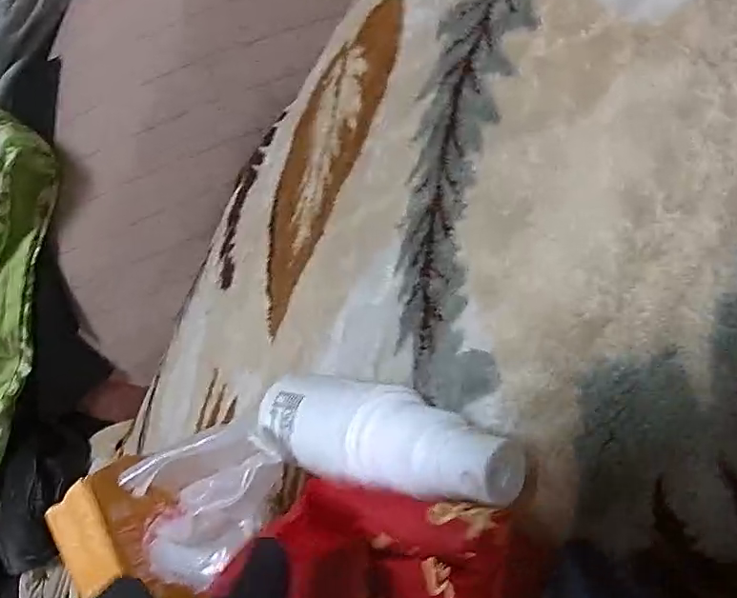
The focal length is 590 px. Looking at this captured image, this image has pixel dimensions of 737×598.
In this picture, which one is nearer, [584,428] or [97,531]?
[584,428]

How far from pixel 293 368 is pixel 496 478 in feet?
0.45

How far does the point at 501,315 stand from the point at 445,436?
0.04 meters

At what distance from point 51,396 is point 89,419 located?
0.05 m

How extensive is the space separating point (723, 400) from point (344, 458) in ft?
0.29

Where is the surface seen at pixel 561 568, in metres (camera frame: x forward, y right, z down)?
(0.092, 0.034, 0.047)

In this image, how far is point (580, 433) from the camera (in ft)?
0.36

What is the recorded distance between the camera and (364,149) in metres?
0.24

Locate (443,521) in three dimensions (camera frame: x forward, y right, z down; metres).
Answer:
(0.111, 0.015, 0.045)

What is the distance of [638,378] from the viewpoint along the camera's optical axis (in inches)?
4.01

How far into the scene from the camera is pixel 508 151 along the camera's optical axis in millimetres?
156

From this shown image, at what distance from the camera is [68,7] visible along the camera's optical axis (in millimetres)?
422

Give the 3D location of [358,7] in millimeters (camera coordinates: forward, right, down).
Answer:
(314, -8, -173)

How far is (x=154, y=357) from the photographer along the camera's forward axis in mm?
517

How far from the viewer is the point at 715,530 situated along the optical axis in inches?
3.06

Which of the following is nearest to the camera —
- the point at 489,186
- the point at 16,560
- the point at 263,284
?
the point at 489,186

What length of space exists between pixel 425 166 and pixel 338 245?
54 mm

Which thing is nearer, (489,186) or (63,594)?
(489,186)

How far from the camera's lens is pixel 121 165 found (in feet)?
1.39

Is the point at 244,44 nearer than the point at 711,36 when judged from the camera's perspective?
No

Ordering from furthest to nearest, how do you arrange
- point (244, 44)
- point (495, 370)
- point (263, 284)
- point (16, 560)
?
1. point (16, 560)
2. point (244, 44)
3. point (263, 284)
4. point (495, 370)

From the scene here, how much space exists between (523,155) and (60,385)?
52.6 centimetres

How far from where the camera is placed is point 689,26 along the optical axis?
10.8 centimetres
